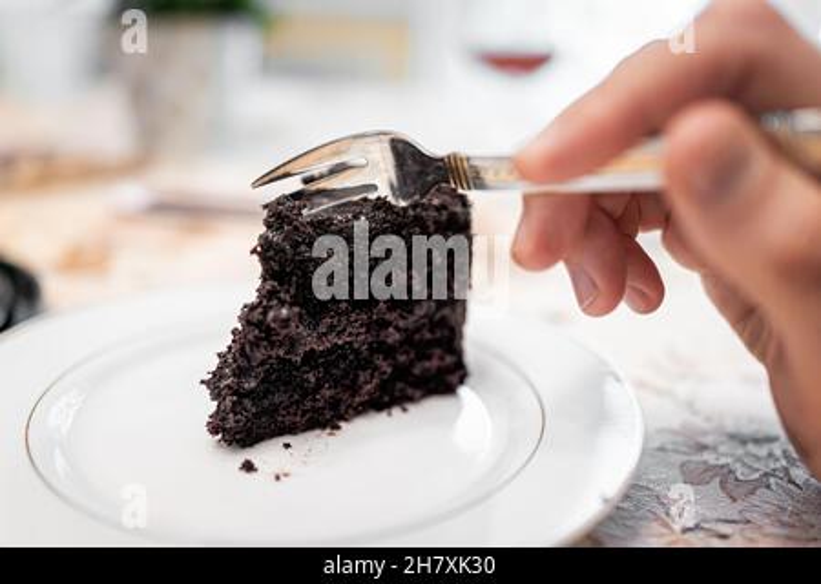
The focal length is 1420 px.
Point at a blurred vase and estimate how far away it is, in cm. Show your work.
Pixel: (188, 81)
Edge pixels: (143, 152), (232, 19)
Size in the image = √((232 - 143)² + (152 - 19)²) = 160 px
Actual size ≈ 14.0 cm
Distance = focal length · actual size / size in the image = 1420 · 14.0 / 160 = 124.2 cm
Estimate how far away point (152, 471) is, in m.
0.661
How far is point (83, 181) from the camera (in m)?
1.188
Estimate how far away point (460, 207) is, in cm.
76.3
